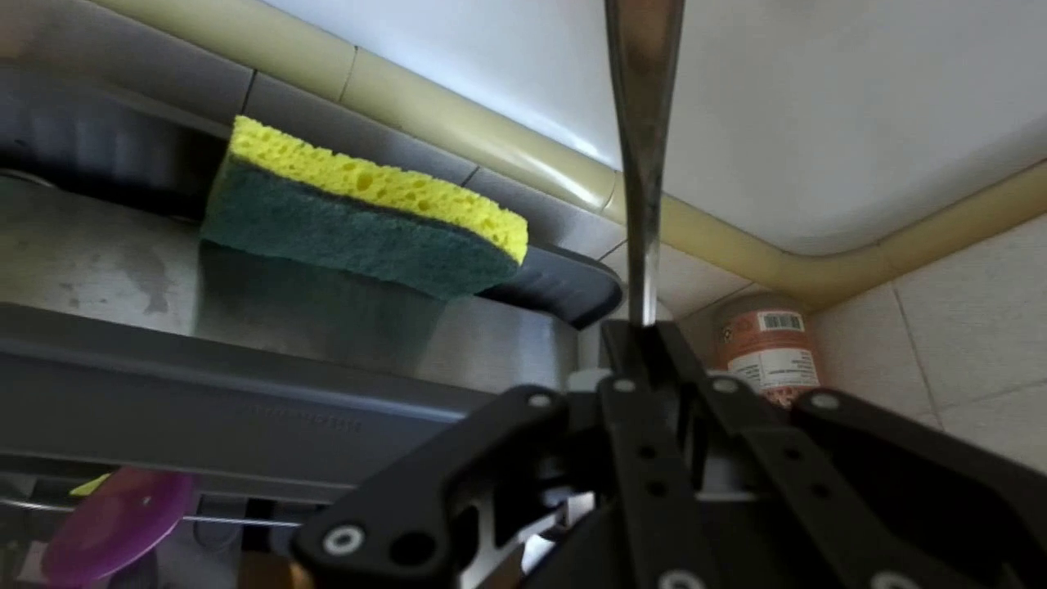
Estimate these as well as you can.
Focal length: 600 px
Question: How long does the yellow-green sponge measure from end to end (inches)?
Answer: 4.4 inches end to end.

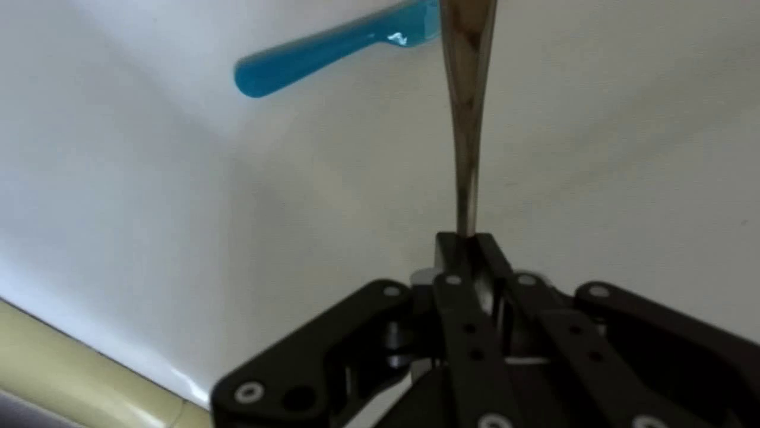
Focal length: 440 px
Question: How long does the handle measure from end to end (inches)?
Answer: 3.6 inches end to end.

